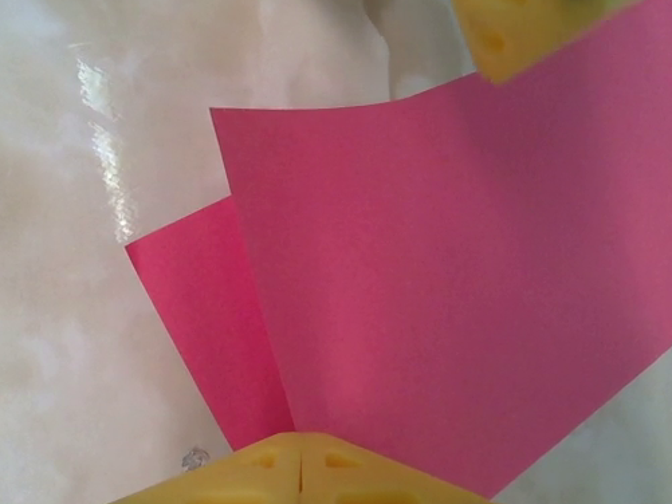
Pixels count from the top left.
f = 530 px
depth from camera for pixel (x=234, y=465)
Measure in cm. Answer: 7.6 cm.
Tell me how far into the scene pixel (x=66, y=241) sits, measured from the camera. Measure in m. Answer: 0.114 m.
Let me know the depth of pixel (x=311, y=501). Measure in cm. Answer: 6.7 cm.
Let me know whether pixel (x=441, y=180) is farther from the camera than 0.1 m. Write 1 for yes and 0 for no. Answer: 1
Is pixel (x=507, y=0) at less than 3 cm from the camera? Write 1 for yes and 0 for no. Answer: 0
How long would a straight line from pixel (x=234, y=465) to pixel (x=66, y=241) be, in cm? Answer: 6.8 cm.
